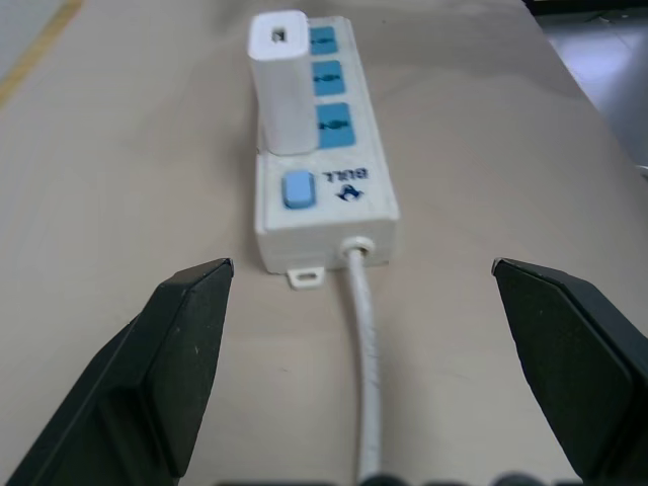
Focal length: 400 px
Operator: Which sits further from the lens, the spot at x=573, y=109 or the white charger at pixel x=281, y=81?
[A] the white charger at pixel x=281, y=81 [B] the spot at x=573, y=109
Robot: [B] the spot at x=573, y=109
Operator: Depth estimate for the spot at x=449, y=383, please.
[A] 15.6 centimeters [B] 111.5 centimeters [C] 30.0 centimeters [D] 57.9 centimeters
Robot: [A] 15.6 centimeters
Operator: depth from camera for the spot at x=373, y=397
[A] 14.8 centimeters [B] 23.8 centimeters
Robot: [A] 14.8 centimeters
